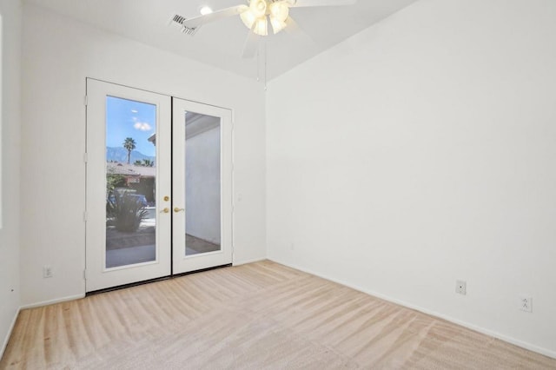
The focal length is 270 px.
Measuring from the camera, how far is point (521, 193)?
2.13 meters

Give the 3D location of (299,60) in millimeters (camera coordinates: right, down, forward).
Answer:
(315, -1848, 3984)

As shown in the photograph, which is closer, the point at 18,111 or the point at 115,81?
the point at 18,111

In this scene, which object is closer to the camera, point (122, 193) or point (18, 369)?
point (18, 369)

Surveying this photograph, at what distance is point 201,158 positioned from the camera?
4.07 metres

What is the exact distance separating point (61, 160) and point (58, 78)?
2.94 ft

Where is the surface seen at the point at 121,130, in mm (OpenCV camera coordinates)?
(-1972, -683, 3381)

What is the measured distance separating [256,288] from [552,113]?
3.21 m

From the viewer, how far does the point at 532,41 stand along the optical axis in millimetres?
2088

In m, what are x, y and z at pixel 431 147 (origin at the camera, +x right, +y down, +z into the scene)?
(1.50, -0.37, 2.64)

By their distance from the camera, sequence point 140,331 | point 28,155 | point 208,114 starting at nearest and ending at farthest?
point 140,331
point 28,155
point 208,114

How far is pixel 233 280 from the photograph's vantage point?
11.9 ft

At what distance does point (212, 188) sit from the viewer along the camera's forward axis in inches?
165

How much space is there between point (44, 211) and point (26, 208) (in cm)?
15

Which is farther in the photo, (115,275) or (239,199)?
(239,199)

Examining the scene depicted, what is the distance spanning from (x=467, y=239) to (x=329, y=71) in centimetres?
259

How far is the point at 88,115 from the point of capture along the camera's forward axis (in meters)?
3.13

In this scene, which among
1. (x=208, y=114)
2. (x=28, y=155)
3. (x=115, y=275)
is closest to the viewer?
(x=28, y=155)

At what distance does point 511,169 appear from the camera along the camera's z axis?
2174 mm

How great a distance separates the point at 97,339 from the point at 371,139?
3.28 metres

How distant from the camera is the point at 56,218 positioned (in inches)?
114

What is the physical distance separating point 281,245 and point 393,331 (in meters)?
2.30

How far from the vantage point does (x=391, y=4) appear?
9.16 ft
